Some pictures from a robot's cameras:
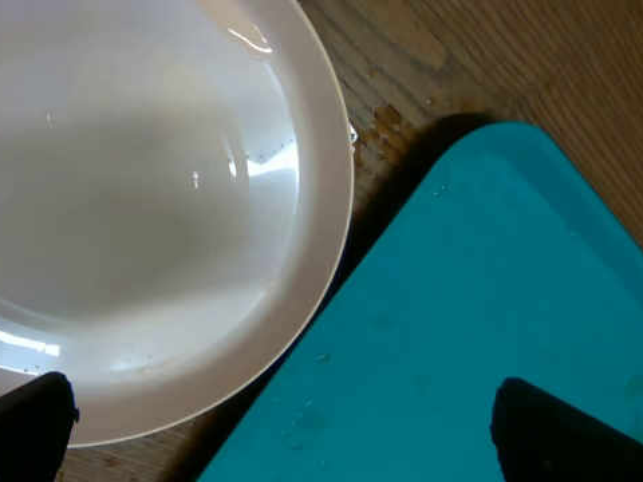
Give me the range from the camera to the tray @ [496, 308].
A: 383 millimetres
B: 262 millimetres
B: 262 millimetres
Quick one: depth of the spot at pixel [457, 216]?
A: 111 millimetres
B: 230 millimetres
B: 230 millimetres
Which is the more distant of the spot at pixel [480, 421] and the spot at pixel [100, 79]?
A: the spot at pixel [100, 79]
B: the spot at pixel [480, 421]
B: the spot at pixel [480, 421]
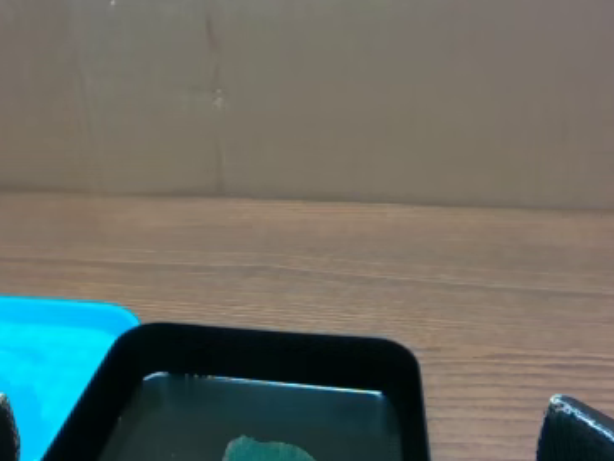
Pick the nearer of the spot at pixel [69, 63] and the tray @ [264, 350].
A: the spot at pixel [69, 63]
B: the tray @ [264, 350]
B: the tray @ [264, 350]
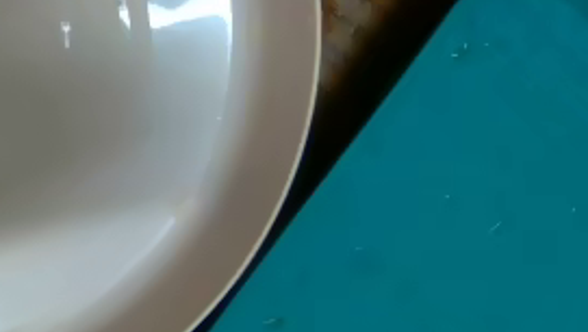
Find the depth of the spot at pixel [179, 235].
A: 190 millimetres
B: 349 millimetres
A: 190 millimetres
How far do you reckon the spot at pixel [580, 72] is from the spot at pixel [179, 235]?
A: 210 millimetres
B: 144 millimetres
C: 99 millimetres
B: 144 millimetres
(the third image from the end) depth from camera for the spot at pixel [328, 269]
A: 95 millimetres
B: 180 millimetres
B: 180 millimetres
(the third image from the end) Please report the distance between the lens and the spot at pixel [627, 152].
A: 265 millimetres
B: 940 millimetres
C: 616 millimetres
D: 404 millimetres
A: 265 millimetres
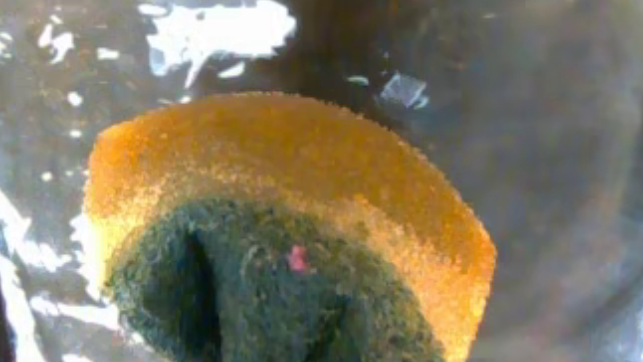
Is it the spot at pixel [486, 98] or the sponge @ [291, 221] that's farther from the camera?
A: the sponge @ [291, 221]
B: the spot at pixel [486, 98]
B: the spot at pixel [486, 98]
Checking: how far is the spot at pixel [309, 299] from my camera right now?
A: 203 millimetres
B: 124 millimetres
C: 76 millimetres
C: 76 millimetres
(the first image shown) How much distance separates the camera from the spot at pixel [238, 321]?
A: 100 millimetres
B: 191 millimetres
B: 191 millimetres
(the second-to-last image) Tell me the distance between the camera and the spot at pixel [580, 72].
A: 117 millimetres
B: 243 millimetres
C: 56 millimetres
B: 243 millimetres
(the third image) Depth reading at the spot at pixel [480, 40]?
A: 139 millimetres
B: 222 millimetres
B: 222 millimetres
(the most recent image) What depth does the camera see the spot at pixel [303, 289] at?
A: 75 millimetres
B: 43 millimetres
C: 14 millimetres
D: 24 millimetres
A: 75 millimetres
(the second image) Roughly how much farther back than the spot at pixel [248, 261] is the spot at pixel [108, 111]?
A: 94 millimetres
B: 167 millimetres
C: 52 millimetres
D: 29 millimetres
A: 94 millimetres
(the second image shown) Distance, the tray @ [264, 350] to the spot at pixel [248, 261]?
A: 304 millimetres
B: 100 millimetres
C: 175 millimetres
C: 175 millimetres
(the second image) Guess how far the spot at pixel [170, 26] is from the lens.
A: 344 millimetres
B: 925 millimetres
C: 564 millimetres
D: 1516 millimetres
C: 564 millimetres
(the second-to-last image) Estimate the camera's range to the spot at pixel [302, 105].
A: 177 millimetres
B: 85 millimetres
A: 177 millimetres
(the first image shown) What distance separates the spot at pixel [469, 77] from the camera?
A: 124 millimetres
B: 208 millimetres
B: 208 millimetres
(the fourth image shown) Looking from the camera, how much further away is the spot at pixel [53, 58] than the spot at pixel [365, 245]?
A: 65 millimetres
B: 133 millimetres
A: 65 millimetres
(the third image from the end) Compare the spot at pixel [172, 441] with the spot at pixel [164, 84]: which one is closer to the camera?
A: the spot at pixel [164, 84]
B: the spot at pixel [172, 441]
B: the spot at pixel [172, 441]
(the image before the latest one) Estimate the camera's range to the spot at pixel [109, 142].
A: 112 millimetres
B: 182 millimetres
B: 182 millimetres
